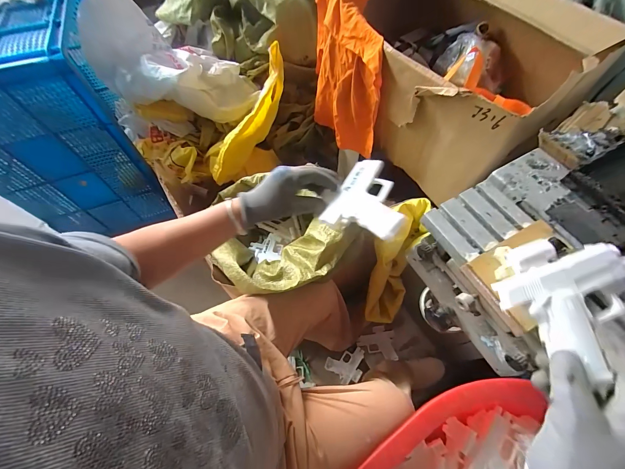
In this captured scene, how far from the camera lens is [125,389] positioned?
8.00 inches

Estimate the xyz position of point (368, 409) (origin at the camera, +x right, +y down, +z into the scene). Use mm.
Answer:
(108, 339, 544)

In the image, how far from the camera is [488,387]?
0.499 metres

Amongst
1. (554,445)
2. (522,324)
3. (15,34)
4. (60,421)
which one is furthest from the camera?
(15,34)

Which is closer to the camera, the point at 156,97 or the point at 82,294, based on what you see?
the point at 82,294

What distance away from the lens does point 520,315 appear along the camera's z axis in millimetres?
300

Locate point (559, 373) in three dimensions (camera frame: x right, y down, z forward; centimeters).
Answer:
(20.6, 11.6, 23.4)

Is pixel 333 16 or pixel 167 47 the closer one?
pixel 333 16

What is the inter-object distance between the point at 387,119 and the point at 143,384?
852mm

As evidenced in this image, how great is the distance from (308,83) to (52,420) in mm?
1203

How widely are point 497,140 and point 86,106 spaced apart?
109.2 centimetres

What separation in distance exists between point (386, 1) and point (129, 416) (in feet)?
4.021

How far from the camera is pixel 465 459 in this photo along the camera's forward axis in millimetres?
534

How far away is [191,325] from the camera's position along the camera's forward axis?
30.0cm

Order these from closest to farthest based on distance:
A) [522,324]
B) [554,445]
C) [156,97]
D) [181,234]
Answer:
[554,445] → [522,324] → [181,234] → [156,97]

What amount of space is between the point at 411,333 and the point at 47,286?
41.00 inches

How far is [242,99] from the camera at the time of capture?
1070 millimetres

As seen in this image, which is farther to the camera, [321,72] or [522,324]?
[321,72]

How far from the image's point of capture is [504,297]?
271mm

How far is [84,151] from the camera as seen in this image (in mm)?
923

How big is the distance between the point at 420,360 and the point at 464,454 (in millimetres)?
394

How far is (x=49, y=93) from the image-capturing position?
74.7 cm

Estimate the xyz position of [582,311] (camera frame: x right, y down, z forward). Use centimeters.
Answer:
(25.2, 7.2, 26.2)
